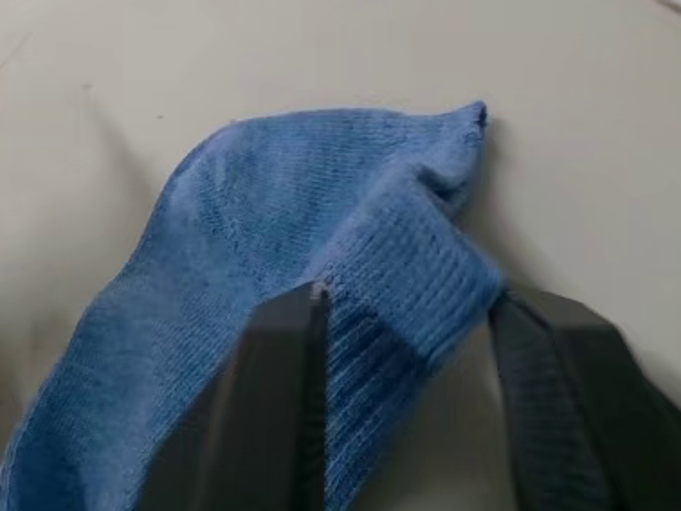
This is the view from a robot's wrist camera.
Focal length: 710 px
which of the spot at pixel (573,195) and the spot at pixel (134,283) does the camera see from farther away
The spot at pixel (134,283).

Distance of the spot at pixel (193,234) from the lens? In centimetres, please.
15.0 cm.

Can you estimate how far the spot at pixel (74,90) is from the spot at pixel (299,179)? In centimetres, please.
12.1 cm.

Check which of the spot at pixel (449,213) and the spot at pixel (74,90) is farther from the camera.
The spot at pixel (74,90).

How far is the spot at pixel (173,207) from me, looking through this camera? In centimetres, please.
15.5 cm.

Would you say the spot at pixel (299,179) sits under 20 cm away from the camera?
Yes.

